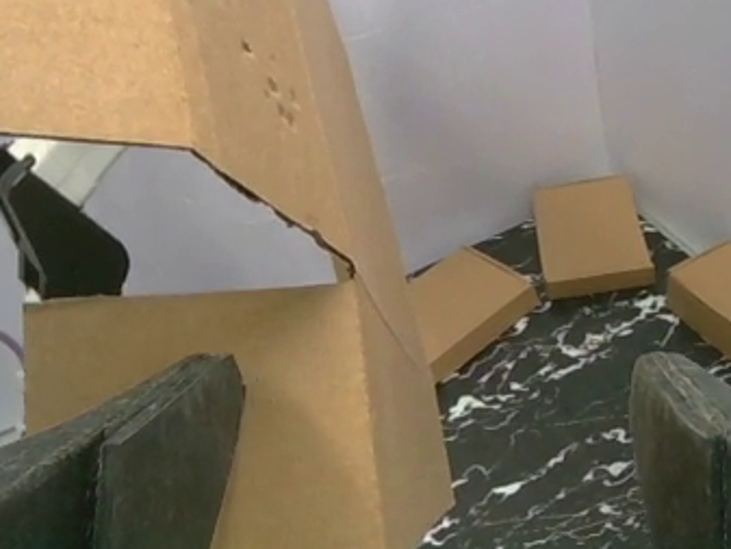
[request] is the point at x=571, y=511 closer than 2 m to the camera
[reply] Yes.
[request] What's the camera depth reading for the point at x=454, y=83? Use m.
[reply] The depth is 1.061 m.
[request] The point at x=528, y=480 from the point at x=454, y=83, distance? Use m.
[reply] Looks like 0.498 m.
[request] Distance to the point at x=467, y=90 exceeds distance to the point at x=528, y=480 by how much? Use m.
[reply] I'd say 0.227 m.
